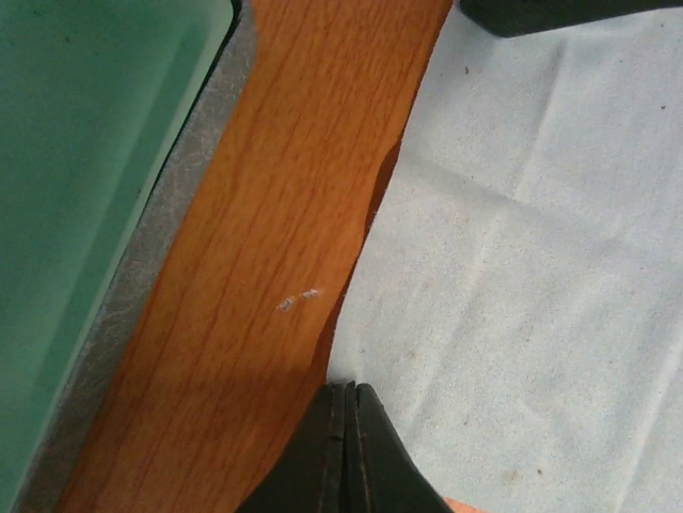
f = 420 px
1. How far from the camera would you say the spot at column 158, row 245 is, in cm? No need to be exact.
9
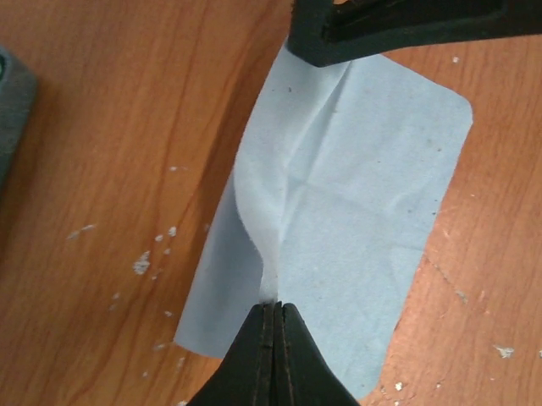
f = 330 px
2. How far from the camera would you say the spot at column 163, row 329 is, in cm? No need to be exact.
12
